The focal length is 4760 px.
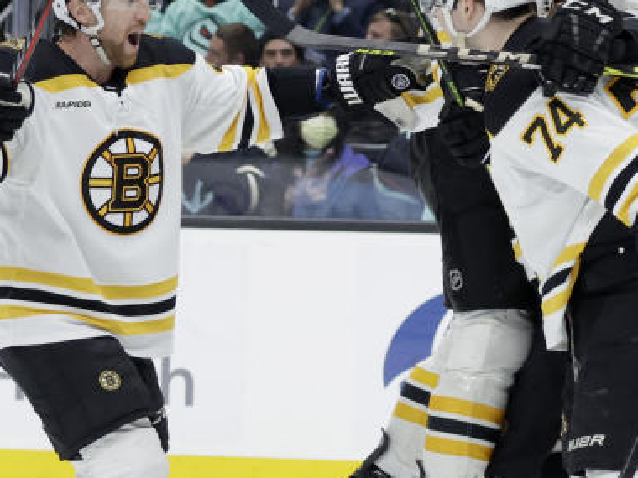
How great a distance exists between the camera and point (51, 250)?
8142 mm

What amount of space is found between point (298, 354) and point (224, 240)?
0.40m

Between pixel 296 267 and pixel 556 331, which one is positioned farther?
pixel 296 267

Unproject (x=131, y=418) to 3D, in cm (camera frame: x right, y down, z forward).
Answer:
(-32, 30, 804)

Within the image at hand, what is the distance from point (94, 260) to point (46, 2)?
457 millimetres

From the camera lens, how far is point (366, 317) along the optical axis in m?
13.9

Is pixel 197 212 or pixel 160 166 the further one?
pixel 197 212

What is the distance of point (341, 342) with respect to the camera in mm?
13906

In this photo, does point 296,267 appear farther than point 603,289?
Yes

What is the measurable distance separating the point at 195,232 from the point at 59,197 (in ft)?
19.5

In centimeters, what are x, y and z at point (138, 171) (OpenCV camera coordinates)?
(-31, -12, 819)

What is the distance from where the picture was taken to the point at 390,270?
45.3 ft

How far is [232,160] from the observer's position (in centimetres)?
1391

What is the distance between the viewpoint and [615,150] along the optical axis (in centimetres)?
730

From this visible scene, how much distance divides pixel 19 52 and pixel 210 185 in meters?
5.64

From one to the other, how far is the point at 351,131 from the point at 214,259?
2.10 feet

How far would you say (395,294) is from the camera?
13.8 m

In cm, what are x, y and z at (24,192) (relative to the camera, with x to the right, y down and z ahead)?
(-50, -8, 817)

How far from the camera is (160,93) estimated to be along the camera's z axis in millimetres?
8327

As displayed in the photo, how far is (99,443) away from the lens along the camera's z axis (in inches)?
318

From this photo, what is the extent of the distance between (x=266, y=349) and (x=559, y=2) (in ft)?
21.1
